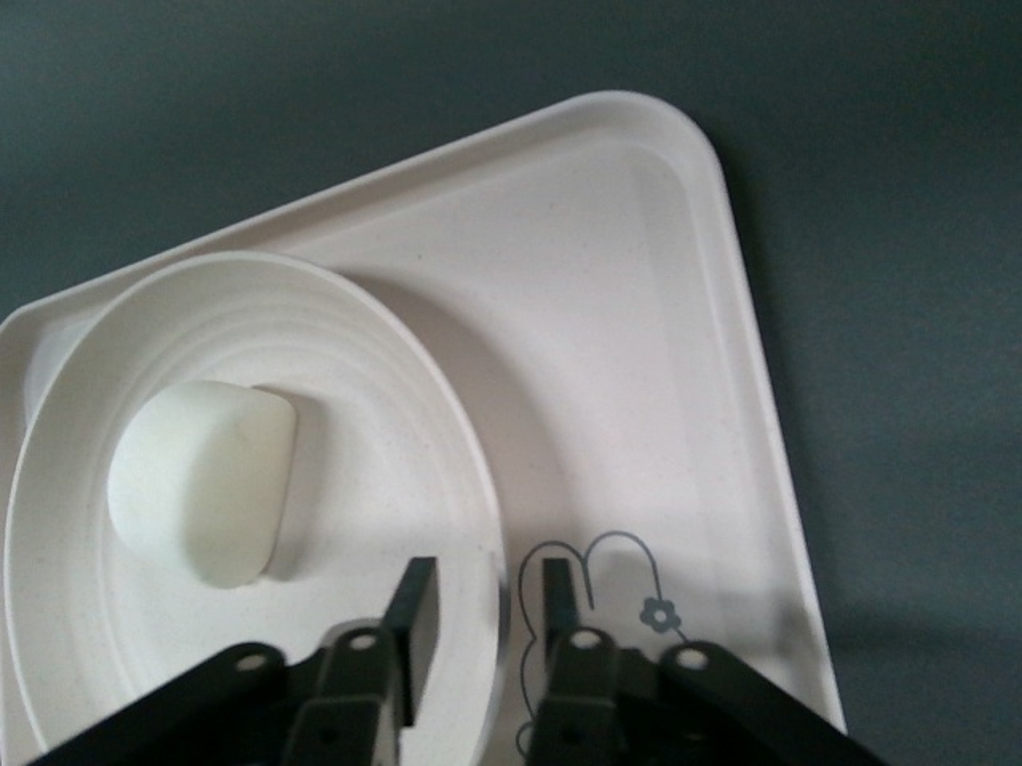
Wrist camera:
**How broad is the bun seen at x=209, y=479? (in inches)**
~1.9 in

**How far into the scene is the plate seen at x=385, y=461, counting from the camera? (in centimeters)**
~19.3 cm

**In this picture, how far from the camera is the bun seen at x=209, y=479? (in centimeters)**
~17.1 cm

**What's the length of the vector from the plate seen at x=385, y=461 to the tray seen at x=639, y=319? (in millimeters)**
~89 mm

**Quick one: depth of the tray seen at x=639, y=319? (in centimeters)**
~17.1 cm

